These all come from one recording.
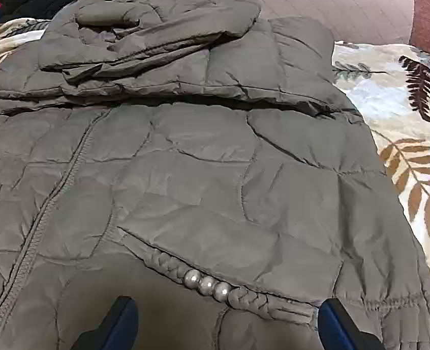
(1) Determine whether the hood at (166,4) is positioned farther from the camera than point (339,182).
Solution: Yep
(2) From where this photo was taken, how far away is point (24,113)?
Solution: 12.8 in
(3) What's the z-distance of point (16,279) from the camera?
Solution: 6.6 in
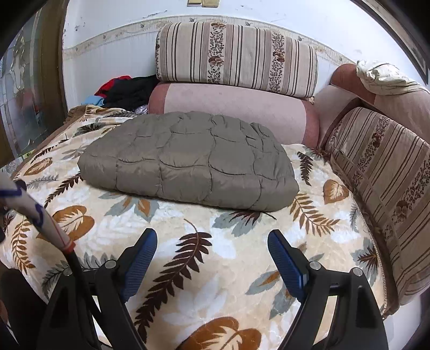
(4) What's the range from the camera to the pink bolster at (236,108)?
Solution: 24.5 in
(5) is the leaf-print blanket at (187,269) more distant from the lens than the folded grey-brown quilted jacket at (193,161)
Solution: Nope
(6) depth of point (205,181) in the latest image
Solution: 12.2 in
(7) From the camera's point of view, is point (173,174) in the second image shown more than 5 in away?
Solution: Yep
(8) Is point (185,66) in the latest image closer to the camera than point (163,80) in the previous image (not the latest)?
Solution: Nope
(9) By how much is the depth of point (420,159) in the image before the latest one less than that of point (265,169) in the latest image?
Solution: 2.3 in
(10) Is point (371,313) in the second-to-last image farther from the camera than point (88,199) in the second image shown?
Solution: Nope
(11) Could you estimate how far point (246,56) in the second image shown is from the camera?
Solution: 21.3 in
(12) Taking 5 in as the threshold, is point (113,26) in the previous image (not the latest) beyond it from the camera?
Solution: Yep
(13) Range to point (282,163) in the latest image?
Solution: 14.7 in
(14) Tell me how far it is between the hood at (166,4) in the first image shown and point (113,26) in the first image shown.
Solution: 2.6 in
